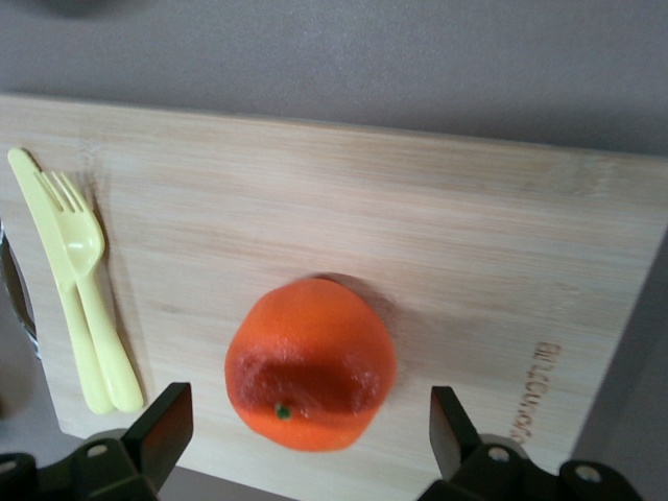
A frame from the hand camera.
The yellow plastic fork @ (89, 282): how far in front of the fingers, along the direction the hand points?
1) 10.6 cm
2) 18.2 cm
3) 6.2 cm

3)

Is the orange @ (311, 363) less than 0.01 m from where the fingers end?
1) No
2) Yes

1)

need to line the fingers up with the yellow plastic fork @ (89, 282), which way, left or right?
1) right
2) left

2)

